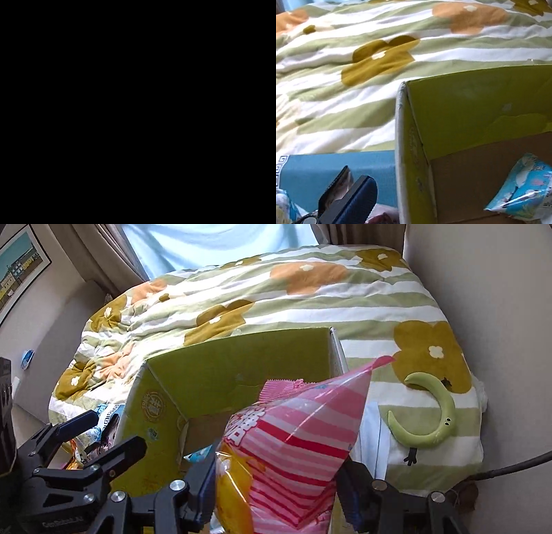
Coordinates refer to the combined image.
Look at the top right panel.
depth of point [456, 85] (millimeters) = 215
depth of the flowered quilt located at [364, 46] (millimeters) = 772
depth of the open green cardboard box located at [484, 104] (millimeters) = 236
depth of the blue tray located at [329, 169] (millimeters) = 324
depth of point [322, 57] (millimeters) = 785
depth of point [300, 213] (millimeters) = 282
